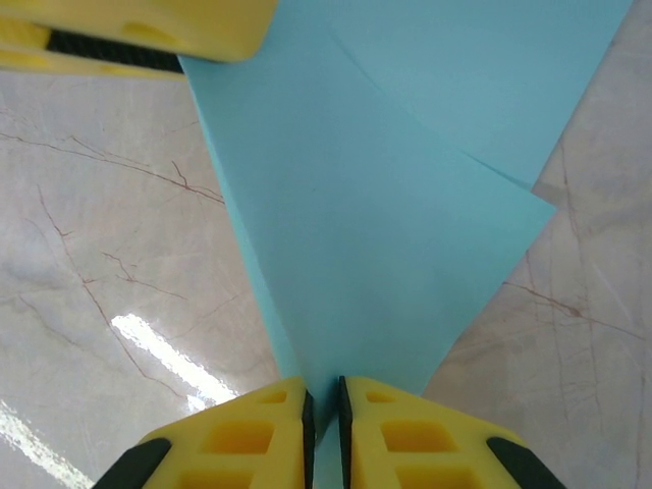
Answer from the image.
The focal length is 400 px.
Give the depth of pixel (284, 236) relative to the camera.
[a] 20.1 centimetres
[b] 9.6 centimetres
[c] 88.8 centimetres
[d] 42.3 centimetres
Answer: [b] 9.6 centimetres
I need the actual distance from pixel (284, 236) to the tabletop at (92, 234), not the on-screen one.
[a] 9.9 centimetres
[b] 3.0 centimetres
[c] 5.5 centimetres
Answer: [c] 5.5 centimetres
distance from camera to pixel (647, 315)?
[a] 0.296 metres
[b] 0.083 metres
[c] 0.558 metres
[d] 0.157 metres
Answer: [b] 0.083 metres
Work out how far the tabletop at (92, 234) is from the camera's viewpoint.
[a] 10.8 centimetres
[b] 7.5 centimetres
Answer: [a] 10.8 centimetres
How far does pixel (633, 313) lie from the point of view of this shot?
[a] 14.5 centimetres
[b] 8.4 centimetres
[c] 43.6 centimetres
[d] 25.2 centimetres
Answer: [b] 8.4 centimetres
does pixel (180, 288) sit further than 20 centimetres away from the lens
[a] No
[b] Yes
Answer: [a] No
